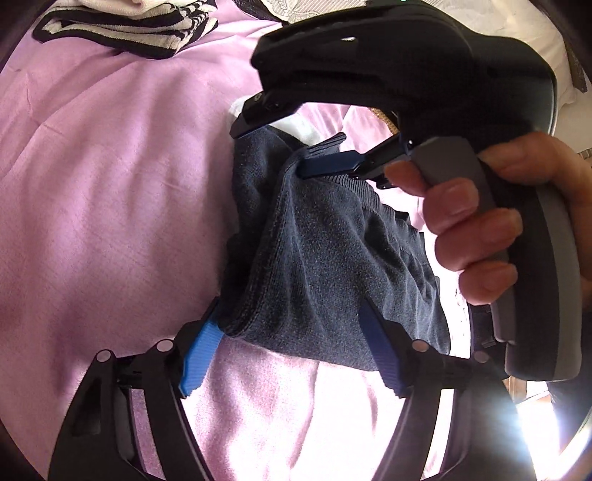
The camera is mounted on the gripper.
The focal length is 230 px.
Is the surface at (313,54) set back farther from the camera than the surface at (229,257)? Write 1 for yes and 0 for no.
0

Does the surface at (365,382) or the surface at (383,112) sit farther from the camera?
The surface at (383,112)

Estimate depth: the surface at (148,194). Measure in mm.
~103mm

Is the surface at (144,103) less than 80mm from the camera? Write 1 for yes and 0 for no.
0

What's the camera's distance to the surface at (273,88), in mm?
~85mm

